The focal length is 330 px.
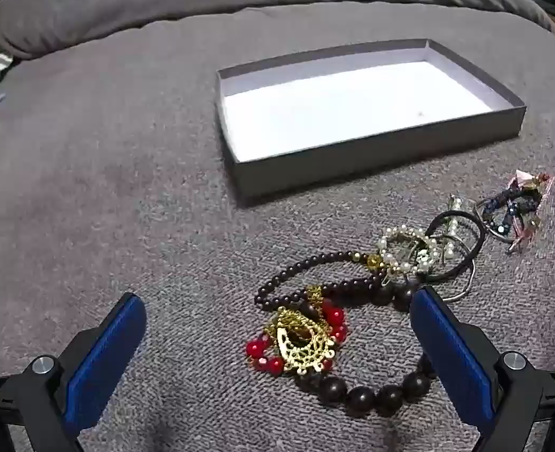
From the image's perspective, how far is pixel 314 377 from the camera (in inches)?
5.80

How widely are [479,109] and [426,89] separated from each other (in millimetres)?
70

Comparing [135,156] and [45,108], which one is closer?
[135,156]

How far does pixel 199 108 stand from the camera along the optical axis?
35.2 cm

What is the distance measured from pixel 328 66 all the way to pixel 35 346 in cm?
41.5

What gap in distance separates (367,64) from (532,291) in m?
0.333

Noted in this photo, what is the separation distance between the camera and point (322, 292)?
17.4 cm

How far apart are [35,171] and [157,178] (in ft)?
0.604

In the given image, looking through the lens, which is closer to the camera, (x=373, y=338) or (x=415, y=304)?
(x=415, y=304)

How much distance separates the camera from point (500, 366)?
0.064 meters

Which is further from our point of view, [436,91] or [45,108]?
[45,108]

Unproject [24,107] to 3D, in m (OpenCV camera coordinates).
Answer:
(-0.476, -0.211, 0.448)

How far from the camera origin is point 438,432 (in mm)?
125

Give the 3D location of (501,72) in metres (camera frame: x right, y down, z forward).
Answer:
(0.336, -0.222, 0.365)

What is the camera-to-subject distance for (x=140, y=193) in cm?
26.6

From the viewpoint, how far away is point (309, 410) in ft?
0.471

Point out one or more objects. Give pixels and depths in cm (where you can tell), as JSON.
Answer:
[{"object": "shallow grey box", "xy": [377, 154], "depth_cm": 24.1}, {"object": "dark bead bracelet", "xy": [377, 396]}, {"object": "grey bed cover", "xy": [66, 197], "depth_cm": 27.4}]

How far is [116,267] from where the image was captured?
0.212 m
